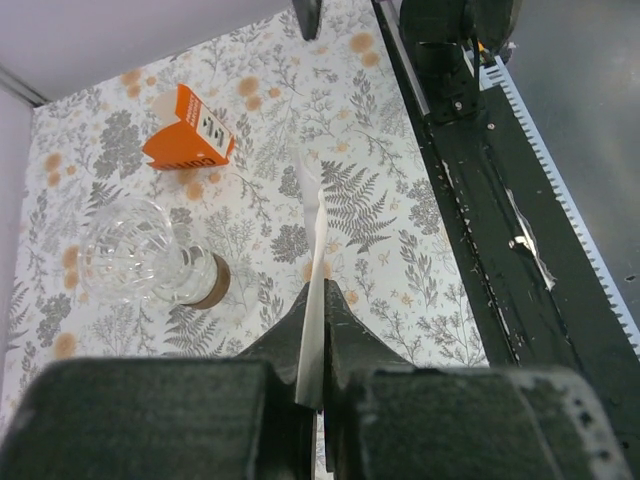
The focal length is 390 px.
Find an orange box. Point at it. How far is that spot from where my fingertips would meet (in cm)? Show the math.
Where the fingertips would meet: pixel (320, 293), depth ≈ 14.9 cm
Orange box: pixel (192, 139), depth ≈ 55.1 cm
Ahead = object depth - fingertip depth = 55.1 - 14.9 = 40.2 cm
Right of the fingertips ≈ -18.6 cm
Down from the fingertips ≈ -16.3 cm
Total distance = √(ahead² + right² + down²) = √(40.2² + (-18.6)² + (-16.3)²) = 47.2 cm
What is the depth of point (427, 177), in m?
0.53
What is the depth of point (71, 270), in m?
0.64
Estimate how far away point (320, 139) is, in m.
0.60
